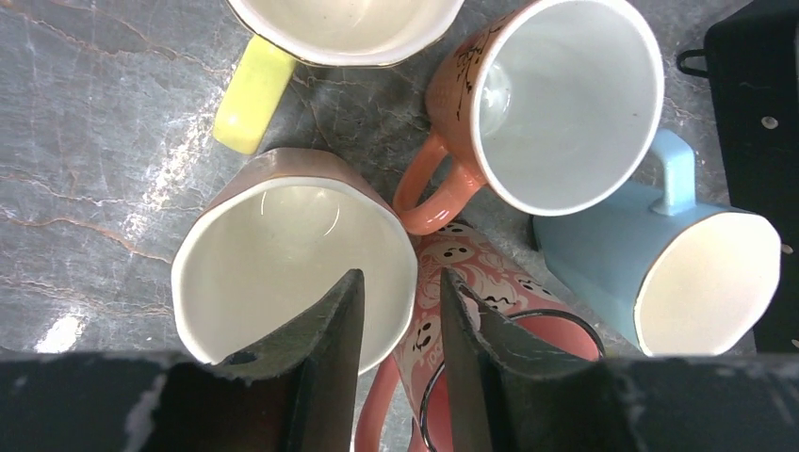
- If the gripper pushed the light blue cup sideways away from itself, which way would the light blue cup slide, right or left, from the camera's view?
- right
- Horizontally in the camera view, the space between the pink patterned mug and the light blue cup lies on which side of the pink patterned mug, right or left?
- right
